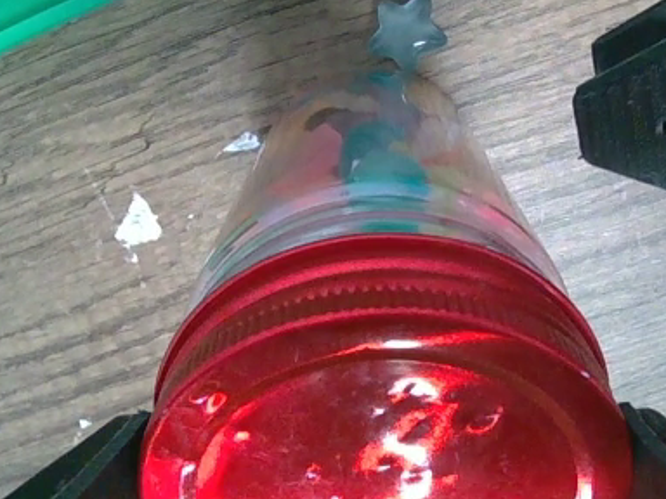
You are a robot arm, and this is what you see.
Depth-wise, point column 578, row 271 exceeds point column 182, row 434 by 136mm.
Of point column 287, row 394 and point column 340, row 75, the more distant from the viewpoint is point column 340, row 75.
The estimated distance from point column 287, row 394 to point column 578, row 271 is 163mm.
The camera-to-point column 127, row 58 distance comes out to 194mm.
